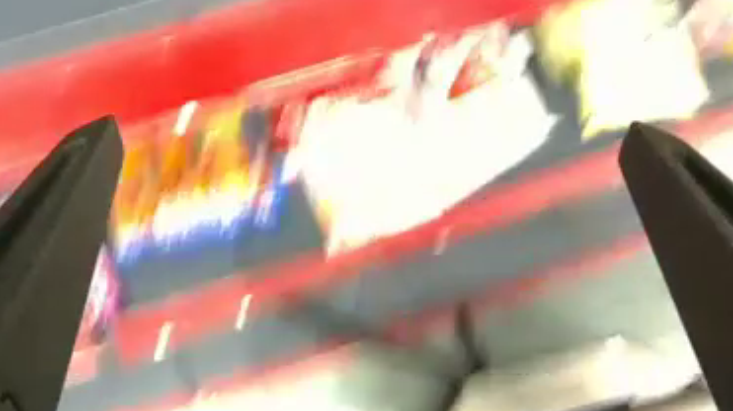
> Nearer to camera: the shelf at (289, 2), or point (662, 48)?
the shelf at (289, 2)
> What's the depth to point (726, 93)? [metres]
Point (726, 93) sits about 0.728 metres away.
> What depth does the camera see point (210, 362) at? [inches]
Depth: 37.9 inches.
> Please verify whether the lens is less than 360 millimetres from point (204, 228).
nope
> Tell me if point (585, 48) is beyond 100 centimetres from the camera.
nope
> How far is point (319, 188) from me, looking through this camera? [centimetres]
Looks like 62.4 centimetres.
